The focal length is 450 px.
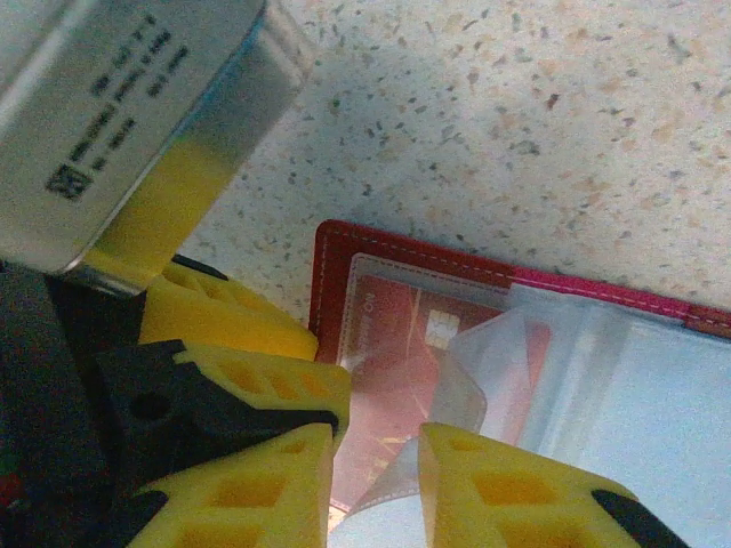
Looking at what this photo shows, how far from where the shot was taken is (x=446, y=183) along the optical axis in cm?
12.1

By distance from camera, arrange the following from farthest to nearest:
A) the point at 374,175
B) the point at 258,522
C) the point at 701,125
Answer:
the point at 374,175 → the point at 701,125 → the point at 258,522

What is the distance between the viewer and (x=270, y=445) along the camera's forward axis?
0.079 metres

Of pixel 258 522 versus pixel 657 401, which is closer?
pixel 258 522

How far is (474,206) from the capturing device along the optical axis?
0.120 metres

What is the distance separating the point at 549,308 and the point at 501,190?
3.4 centimetres

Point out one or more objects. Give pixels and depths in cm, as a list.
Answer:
- reddish credit card (417, 344): 13.2 cm

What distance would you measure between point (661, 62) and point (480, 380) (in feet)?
0.289

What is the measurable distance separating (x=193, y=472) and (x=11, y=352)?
1.26 inches

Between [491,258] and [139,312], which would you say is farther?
[491,258]

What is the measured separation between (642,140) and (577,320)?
46 millimetres

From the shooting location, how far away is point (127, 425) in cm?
6.7

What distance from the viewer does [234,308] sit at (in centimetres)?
12.2

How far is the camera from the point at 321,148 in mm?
130

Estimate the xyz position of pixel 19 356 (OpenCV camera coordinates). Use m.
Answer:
(-0.051, 0.011, 0.065)

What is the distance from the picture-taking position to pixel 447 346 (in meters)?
0.128

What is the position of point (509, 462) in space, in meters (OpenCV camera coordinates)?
(0.023, 0.030, 0.071)

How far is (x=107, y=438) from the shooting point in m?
0.068
